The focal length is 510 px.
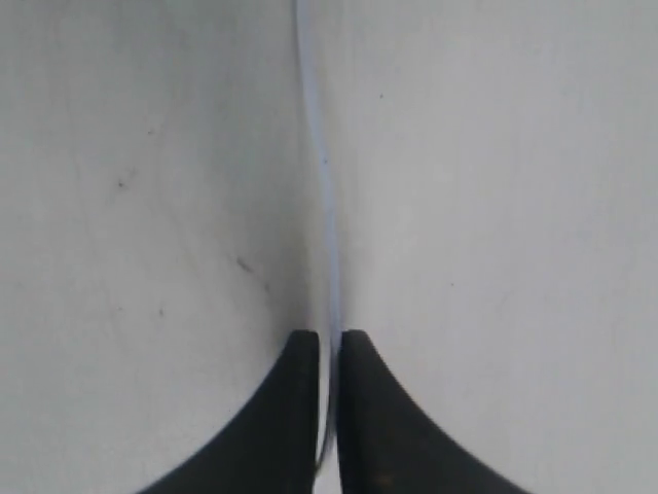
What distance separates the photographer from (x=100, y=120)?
0.105m

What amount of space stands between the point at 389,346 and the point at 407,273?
2.1 centimetres

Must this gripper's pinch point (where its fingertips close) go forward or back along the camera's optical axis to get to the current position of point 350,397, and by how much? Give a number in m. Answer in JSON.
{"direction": "back", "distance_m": 0.024}

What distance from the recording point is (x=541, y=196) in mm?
140

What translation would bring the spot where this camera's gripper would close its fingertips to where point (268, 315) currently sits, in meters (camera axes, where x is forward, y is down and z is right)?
(0.005, -0.010, -0.014)

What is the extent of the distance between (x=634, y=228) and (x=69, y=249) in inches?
6.01

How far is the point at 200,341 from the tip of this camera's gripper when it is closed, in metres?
0.030

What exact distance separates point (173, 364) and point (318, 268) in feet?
0.135

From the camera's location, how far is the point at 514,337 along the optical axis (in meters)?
0.148

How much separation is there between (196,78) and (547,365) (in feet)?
0.418

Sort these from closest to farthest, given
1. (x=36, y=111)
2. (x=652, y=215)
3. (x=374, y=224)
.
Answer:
(x=36, y=111), (x=374, y=224), (x=652, y=215)

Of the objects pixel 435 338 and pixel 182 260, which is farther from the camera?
pixel 435 338

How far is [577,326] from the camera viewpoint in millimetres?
154

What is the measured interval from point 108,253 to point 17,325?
0.94 inches

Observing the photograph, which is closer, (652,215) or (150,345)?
(150,345)

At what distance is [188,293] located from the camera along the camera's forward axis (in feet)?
0.387

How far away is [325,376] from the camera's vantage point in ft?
0.431

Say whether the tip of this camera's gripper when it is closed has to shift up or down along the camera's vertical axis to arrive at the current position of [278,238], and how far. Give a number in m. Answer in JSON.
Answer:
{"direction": "up", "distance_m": 0.029}

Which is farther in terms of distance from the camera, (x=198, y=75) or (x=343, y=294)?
(x=343, y=294)

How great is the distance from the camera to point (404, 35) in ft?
0.393

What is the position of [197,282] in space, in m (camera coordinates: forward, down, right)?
(0.118, 0.013, -0.030)

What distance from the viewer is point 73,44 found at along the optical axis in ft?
0.332

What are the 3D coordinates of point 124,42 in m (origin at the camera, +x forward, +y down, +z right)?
(0.104, -0.037, -0.041)

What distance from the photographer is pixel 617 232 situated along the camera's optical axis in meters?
0.151

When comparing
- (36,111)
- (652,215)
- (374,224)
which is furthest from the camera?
(652,215)

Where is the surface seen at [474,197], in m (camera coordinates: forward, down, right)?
(0.134, -0.008, 0.039)

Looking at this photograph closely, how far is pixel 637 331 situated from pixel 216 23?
6.02 inches
